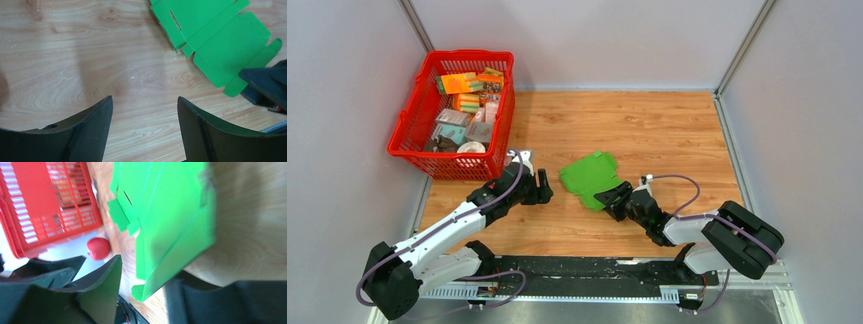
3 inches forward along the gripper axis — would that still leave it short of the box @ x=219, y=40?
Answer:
Yes
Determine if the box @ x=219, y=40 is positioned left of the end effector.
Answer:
No
